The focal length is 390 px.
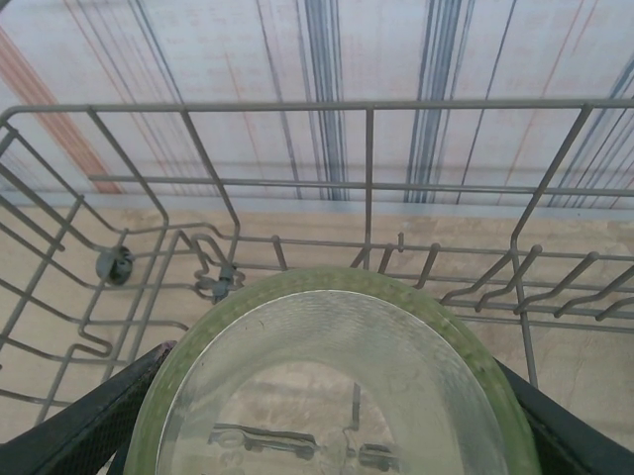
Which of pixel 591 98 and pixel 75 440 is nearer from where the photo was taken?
pixel 75 440

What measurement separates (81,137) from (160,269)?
163 millimetres

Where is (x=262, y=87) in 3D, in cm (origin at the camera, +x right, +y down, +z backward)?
(-4.2, -11.9, -31.3)

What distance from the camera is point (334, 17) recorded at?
0.854 feet

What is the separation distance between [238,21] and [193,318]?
0.765ft

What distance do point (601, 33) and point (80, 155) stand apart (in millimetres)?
462

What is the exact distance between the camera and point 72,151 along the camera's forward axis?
1.329 feet

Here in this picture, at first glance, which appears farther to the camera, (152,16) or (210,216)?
(210,216)

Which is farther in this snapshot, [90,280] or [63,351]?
[90,280]

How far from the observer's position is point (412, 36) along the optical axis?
26.4cm

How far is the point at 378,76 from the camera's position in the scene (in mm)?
292

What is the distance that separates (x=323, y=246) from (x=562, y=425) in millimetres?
295

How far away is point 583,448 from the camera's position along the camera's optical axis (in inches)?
2.43

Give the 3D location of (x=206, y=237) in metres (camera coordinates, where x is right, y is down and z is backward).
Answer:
(-0.100, 0.002, -0.361)

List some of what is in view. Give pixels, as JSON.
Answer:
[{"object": "pale yellow-green translucent plastic cup", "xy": [337, 376]}]

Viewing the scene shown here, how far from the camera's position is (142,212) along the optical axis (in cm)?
40.6

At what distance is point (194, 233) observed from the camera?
1.260 ft

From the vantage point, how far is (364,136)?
34.0 centimetres
